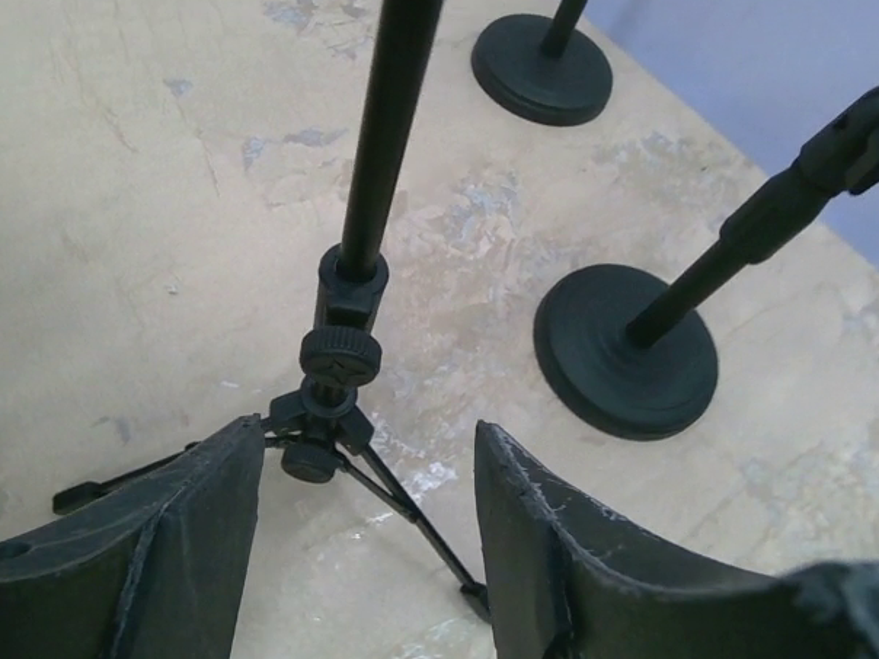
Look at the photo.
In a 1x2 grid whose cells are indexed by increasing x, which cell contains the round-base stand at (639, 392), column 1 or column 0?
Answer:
column 1
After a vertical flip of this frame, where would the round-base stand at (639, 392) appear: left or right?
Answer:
right
